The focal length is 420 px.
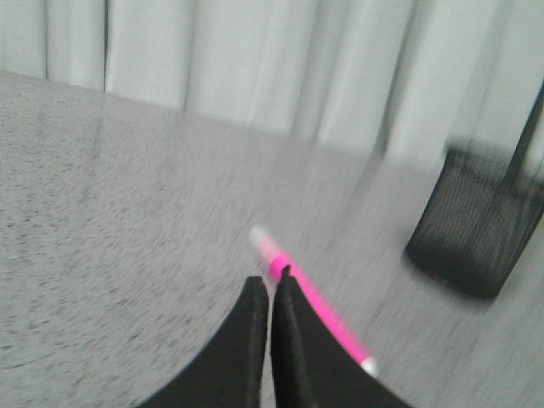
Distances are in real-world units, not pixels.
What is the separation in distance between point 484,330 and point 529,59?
0.496m

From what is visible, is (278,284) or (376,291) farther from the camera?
(376,291)

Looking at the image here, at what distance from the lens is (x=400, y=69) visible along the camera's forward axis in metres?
0.625

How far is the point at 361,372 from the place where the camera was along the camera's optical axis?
7.1 centimetres

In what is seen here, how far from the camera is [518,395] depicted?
0.249 m

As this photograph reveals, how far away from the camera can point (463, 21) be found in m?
0.569

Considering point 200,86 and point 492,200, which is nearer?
point 492,200

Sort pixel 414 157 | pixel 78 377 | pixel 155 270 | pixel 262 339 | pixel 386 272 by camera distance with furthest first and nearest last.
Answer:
pixel 414 157 > pixel 386 272 > pixel 155 270 > pixel 78 377 > pixel 262 339

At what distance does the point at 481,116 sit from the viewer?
0.666 metres

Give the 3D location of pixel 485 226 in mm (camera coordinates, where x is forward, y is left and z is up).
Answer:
(318, -160, -30)

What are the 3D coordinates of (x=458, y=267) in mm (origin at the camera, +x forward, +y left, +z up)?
(330, -145, -63)

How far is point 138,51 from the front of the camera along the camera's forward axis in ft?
1.802

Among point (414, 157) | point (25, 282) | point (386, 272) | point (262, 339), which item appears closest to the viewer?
point (262, 339)

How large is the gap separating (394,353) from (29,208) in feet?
0.840

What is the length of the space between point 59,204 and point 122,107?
10.74 inches

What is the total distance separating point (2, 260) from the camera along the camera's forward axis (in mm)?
237

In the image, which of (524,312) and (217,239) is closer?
(217,239)

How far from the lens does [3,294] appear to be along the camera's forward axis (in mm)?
215

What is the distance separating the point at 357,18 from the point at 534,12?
264 millimetres

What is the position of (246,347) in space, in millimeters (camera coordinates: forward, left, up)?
(77, 5, -29)

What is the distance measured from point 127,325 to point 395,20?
517 mm

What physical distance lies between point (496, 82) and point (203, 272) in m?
0.576

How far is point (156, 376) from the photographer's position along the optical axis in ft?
0.638
